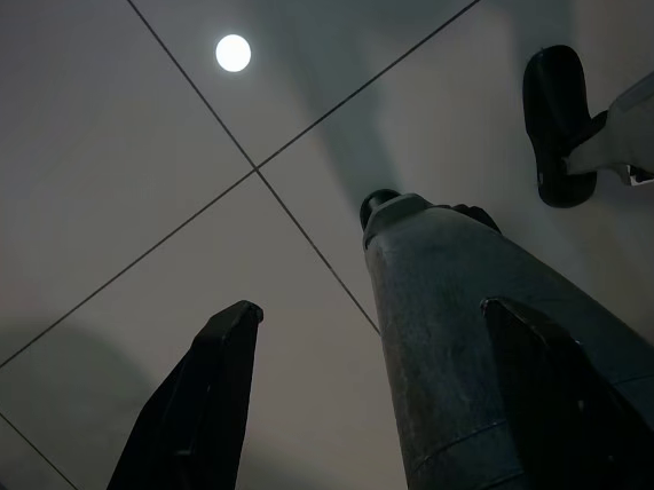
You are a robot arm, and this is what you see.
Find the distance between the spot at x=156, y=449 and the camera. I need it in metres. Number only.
0.07
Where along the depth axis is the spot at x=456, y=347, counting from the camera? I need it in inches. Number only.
5
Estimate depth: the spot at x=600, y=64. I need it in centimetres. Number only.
56
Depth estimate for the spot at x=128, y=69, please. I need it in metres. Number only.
0.56
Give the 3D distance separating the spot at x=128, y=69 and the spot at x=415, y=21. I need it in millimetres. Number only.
345
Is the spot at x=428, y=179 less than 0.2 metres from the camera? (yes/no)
no
